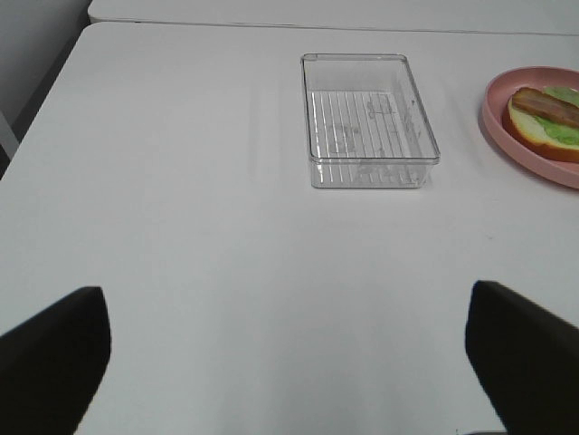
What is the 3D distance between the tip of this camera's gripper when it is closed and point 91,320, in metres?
0.049

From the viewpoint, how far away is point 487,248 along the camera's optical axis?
1.432 ft

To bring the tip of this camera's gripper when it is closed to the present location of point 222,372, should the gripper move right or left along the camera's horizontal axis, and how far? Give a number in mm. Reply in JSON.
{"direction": "left", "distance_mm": 51}

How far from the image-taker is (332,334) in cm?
37.2

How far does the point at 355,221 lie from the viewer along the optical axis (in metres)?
0.454

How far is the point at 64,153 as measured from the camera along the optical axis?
0.504 meters

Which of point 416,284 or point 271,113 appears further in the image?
point 271,113

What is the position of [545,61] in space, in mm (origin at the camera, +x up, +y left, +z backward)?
(199, -378, -659)

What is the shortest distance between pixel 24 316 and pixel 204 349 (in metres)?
0.154

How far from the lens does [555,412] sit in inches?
3.42

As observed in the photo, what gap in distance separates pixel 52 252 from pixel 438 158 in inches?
15.03

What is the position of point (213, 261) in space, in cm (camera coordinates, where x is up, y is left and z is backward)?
(-5.9, 7.0, -41.6)

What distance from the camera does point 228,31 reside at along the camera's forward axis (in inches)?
27.09

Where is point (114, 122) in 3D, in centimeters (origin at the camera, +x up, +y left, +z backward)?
(9.0, 20.9, -54.1)

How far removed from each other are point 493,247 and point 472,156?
0.428ft

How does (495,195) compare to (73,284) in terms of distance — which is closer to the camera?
(73,284)

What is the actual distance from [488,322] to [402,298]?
0.298 meters

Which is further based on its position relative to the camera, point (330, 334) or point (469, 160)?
point (469, 160)

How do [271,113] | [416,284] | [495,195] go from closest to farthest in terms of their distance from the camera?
1. [416,284]
2. [495,195]
3. [271,113]

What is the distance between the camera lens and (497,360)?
10.7 cm

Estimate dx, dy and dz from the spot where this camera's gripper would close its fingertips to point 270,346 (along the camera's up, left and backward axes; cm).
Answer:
(-8.9, 1.4, -24.4)

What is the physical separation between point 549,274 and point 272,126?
1.088 feet

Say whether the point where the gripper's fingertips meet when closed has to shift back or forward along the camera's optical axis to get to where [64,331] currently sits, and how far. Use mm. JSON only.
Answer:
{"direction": "back", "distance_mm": 23}

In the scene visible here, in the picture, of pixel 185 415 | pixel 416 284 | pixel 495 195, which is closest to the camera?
pixel 185 415

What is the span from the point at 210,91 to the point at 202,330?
330 millimetres

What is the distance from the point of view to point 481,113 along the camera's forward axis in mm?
576

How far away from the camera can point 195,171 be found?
492 mm
